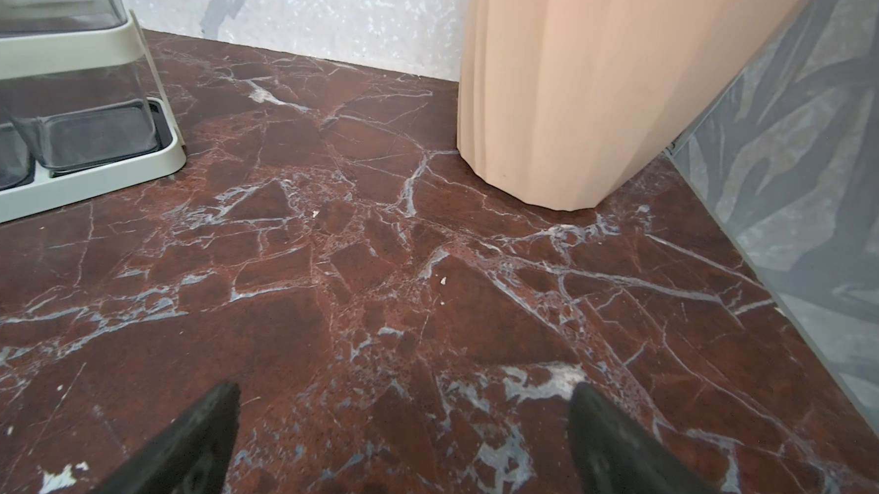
the flower pot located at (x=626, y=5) side-to-side offset relative to the gripper = Right by 10.8 centimetres.
the flower pot up/down offset (gripper frame) = Up by 9.7 centimetres.
